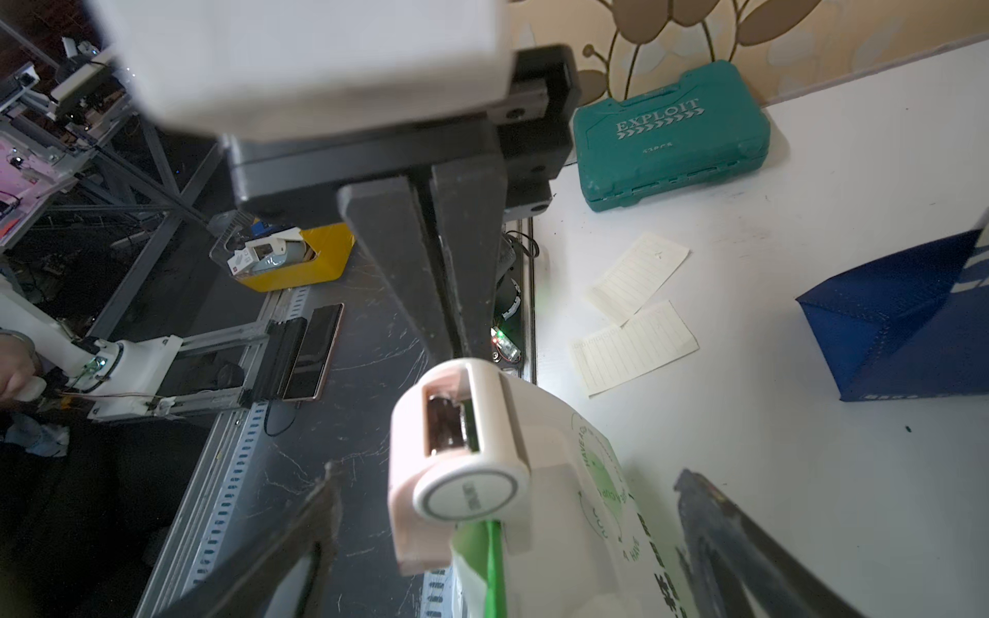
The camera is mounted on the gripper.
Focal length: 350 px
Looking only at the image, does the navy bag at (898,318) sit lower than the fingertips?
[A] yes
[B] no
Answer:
[B]
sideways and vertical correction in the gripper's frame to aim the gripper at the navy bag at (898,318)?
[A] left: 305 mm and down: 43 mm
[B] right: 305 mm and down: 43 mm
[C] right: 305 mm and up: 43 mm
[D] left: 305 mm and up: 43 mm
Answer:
[B]
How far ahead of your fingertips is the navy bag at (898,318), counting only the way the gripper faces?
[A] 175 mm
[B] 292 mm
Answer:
[A]
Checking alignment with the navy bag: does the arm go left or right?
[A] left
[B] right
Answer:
[B]
